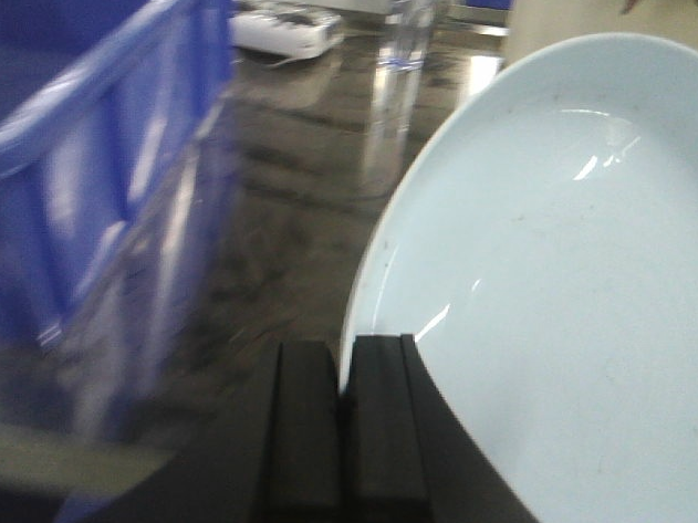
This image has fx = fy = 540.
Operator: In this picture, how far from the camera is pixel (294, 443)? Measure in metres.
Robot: 0.085 m.
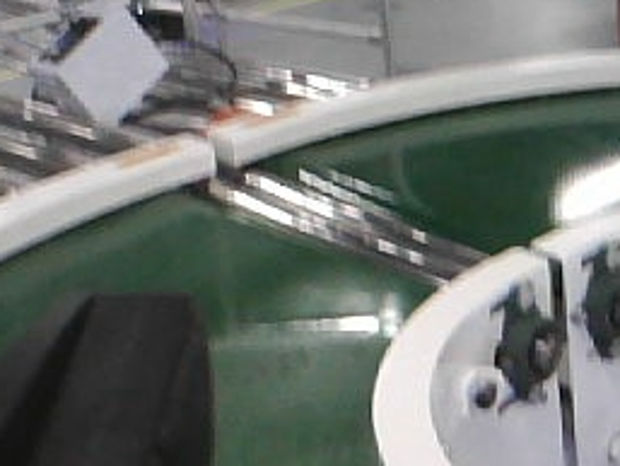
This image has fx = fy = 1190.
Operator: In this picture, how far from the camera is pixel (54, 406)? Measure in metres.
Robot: 0.109 m.
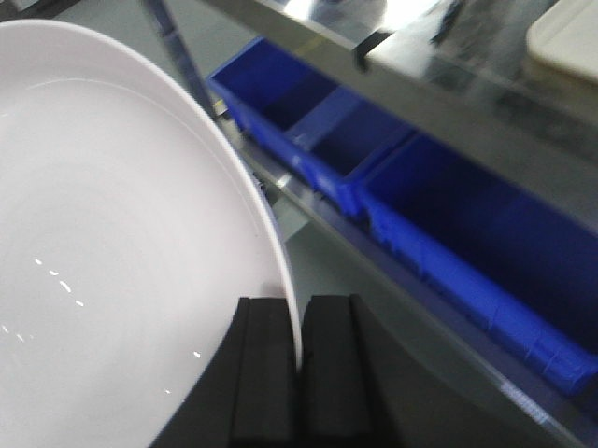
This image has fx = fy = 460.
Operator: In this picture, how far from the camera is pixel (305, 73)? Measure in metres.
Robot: 1.182 m.
